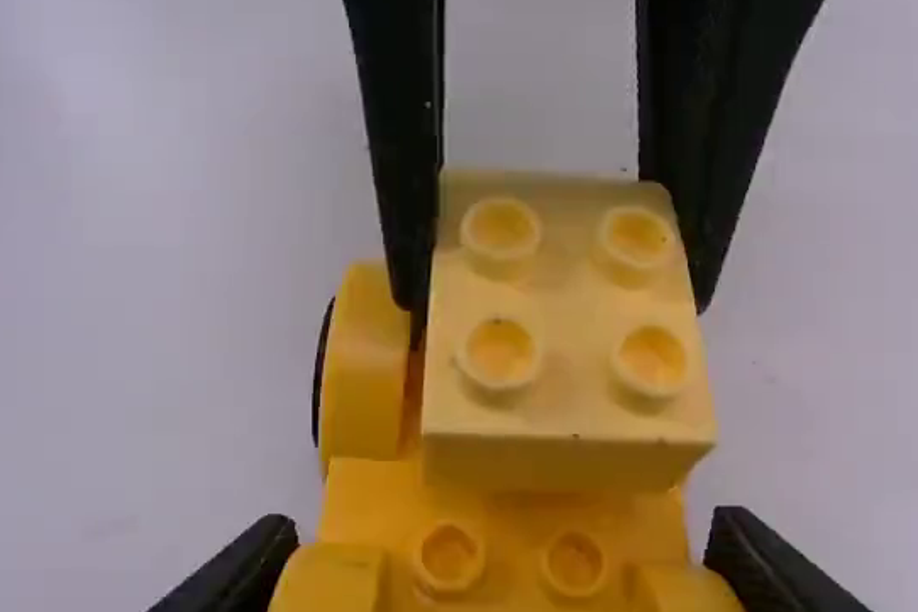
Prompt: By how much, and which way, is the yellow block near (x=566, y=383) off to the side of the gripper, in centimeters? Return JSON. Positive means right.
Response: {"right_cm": 0.6}

